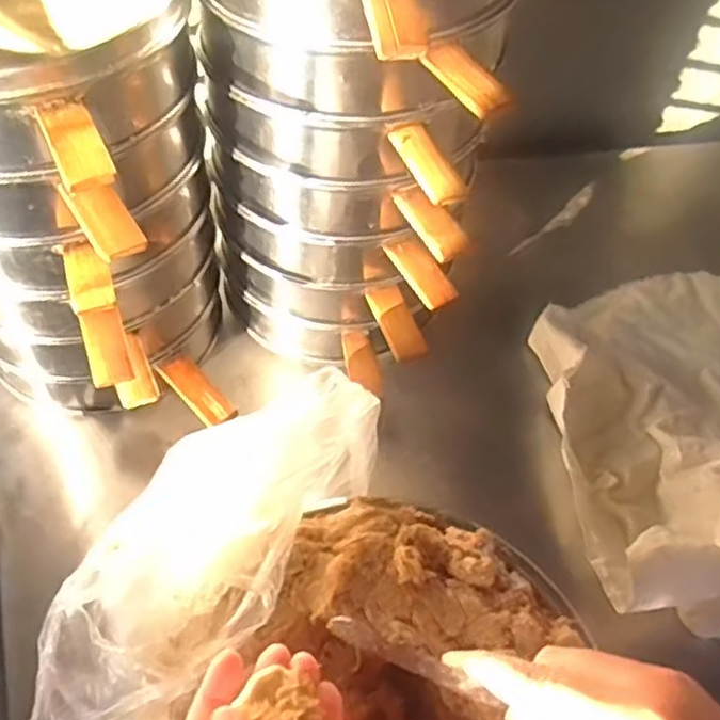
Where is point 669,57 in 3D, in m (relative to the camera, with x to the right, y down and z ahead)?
(0.383, -0.379, 0.939)

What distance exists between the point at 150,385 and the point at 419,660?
0.954ft

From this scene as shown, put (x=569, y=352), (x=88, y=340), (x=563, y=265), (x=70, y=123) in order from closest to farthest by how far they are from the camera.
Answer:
(x=70, y=123) < (x=88, y=340) < (x=569, y=352) < (x=563, y=265)

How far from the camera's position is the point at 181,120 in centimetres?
55.0

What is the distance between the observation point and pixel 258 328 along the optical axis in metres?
0.748

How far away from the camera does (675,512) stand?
0.629 metres

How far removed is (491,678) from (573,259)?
2.256ft

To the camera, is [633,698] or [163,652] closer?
[633,698]

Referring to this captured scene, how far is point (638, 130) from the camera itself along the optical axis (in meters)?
1.019

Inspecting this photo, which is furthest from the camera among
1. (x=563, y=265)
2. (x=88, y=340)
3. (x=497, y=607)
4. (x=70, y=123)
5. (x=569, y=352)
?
(x=563, y=265)

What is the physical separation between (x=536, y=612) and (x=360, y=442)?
0.521 ft

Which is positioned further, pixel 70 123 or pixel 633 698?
pixel 70 123

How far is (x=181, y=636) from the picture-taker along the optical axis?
444 mm

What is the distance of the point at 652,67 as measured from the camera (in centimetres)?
95.4

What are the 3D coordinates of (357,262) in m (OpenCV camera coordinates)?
(-0.003, -0.089, 0.667)

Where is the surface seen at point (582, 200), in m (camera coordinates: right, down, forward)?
(0.266, -0.194, 0.905)

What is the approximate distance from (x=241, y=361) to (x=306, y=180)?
23.8cm

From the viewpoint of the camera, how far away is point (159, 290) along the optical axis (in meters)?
0.620

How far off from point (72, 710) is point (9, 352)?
34.9 centimetres

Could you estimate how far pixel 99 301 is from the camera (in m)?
0.496

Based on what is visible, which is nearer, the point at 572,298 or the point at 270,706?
the point at 270,706

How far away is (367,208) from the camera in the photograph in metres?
0.594

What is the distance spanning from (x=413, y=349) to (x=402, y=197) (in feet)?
0.425
